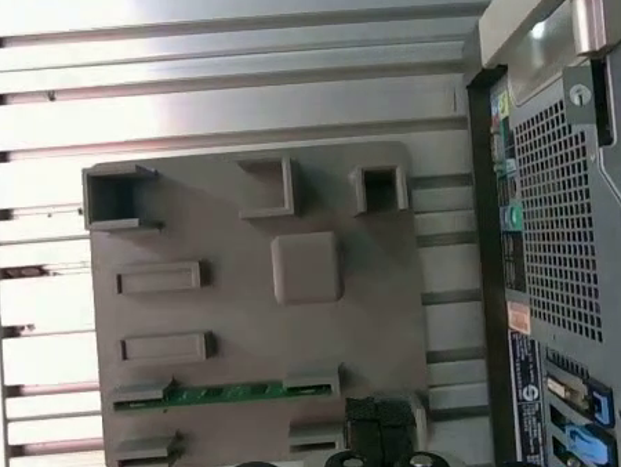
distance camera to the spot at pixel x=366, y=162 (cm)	36.4
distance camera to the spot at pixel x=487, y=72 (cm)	32.0
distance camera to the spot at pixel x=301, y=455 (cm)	35.0
